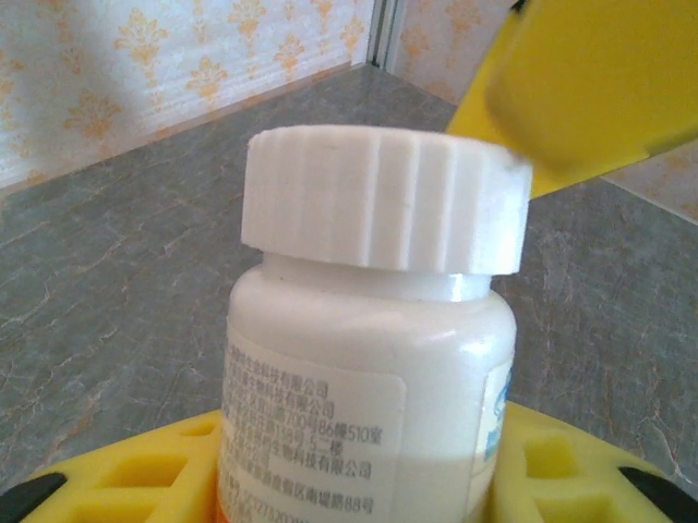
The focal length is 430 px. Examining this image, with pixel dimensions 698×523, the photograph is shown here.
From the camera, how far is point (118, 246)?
371 millimetres

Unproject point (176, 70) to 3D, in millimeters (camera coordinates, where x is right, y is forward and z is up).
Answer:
(-190, 484, 219)

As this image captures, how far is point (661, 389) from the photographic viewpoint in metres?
0.340

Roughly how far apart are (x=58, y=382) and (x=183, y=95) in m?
0.359

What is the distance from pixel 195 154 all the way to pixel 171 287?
0.192 metres

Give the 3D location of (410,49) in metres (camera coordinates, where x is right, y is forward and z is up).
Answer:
(0.113, 0.723, 0.361)

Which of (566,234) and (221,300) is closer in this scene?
(221,300)

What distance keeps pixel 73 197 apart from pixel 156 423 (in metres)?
0.252

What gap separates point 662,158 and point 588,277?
28.6cm

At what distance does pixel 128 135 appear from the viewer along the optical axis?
47.8cm

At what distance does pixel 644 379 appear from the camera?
345 millimetres

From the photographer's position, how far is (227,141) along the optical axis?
1.646 feet

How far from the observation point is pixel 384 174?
53 millimetres

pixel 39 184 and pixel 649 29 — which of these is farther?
pixel 39 184

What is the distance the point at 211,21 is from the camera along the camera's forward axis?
0.486 meters

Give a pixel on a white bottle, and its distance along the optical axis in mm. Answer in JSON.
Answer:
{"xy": [371, 360], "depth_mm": 53}

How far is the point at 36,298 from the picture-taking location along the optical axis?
326 millimetres

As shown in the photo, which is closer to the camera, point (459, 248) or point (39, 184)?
point (459, 248)
